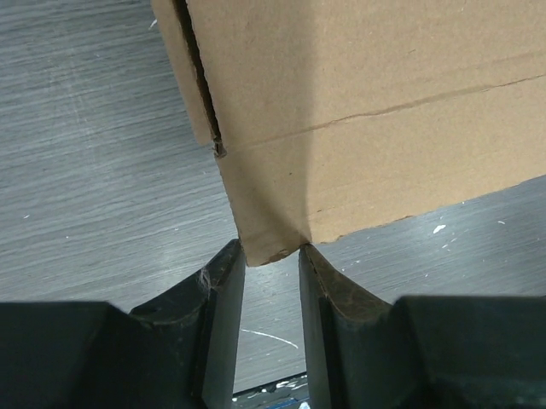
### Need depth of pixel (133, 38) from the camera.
0.131 meters

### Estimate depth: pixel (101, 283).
0.212 meters

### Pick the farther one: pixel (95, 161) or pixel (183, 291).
pixel (95, 161)

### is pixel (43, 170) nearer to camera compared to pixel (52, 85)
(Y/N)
N

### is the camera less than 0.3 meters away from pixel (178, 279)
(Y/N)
Y

